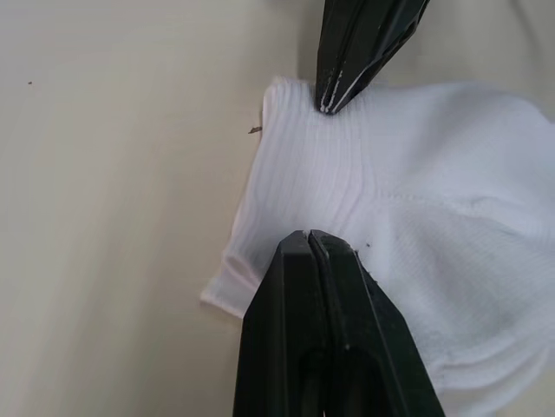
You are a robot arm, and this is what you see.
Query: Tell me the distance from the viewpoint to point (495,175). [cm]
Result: 10.6 centimeters
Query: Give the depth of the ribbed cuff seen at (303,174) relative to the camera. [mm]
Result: 107 millimeters
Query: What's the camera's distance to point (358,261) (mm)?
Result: 72 millimeters
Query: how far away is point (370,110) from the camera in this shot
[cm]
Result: 12.1 centimeters
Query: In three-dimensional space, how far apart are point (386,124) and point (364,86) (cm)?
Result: 1.5 centimeters
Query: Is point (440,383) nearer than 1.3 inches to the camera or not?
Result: No
